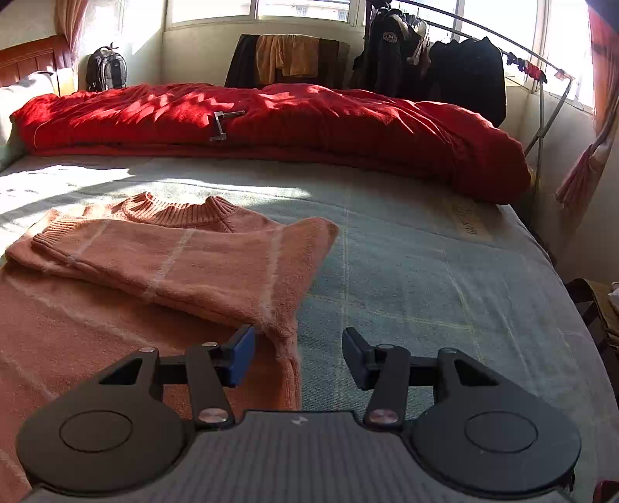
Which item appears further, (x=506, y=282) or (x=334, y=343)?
(x=506, y=282)

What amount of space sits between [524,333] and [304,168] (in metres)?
0.494

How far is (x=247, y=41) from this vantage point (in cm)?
129.4

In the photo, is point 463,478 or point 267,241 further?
point 267,241

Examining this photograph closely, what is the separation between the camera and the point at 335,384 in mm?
226

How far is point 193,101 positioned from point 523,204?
2.126m

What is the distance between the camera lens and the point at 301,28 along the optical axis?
1638 millimetres

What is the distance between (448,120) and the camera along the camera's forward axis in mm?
638

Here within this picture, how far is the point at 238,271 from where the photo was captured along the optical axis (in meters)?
0.287

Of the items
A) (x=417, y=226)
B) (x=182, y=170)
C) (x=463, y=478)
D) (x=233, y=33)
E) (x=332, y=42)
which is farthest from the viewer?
(x=233, y=33)

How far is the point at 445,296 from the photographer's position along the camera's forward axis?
0.327 meters

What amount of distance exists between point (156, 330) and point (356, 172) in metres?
0.493

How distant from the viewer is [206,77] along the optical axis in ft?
6.323

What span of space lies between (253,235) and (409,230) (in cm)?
24.7

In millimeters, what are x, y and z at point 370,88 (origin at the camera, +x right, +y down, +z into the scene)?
(329, -819, 1122)

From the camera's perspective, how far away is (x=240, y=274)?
11.09 inches

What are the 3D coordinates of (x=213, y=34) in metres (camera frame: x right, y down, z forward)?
(-0.689, -1.870, 1.698)

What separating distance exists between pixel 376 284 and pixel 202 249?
0.202m

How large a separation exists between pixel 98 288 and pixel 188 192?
0.253 m

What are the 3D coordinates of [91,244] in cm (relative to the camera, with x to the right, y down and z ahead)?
(-26.8, -2.8, 30.3)

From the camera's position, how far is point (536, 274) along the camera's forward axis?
393 mm

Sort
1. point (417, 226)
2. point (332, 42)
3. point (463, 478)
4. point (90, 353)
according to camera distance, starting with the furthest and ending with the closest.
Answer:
1. point (332, 42)
2. point (417, 226)
3. point (90, 353)
4. point (463, 478)

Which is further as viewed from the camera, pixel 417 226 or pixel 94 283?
pixel 417 226
